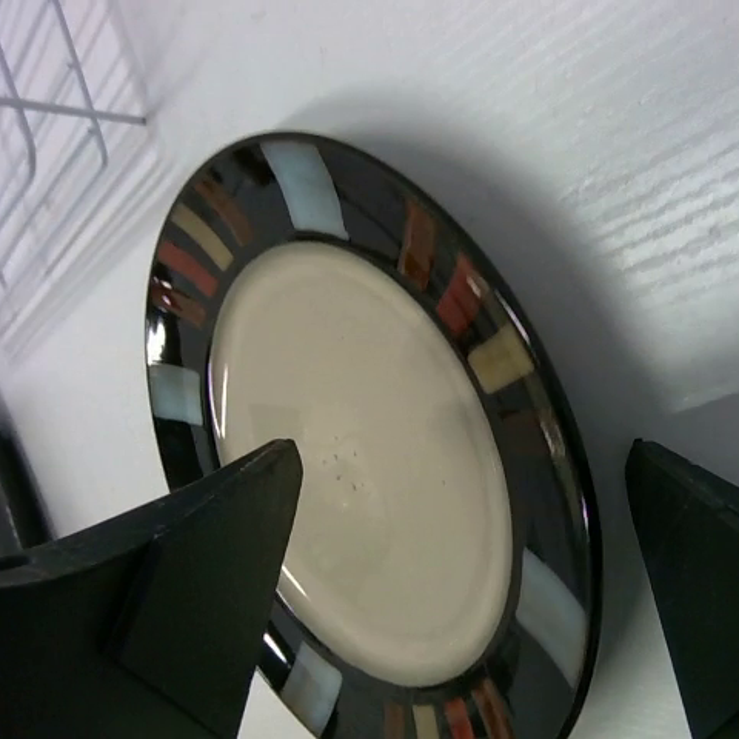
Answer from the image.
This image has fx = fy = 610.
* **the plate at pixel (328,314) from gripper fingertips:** 8.3 cm
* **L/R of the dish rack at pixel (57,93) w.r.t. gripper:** Left
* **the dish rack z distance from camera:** 32.1 cm
